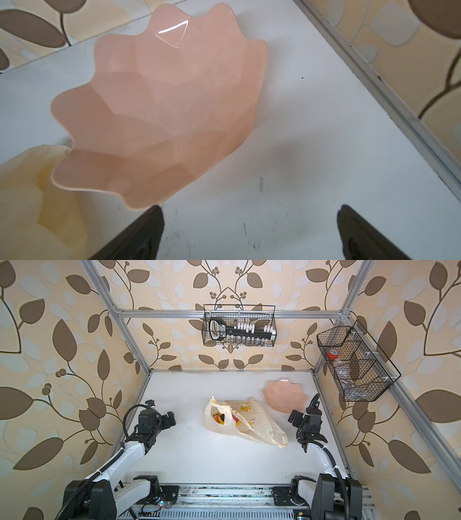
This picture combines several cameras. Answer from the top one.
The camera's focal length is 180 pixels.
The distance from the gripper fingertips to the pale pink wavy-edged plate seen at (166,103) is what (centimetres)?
21.5cm
